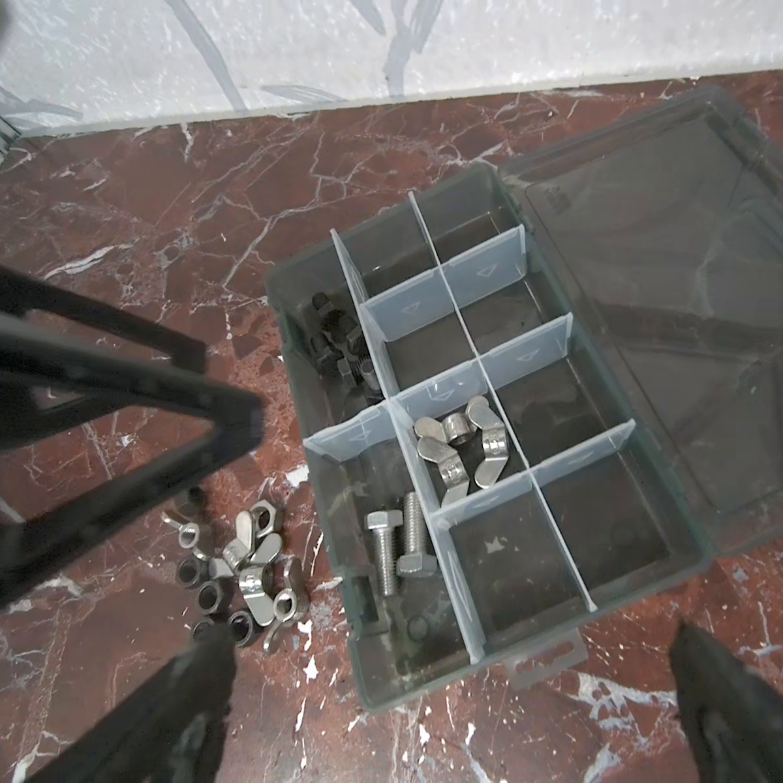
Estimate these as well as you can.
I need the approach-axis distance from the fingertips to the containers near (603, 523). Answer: Roughly 15.3cm.
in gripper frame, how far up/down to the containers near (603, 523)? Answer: 10.8cm down.
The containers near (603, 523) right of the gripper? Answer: yes
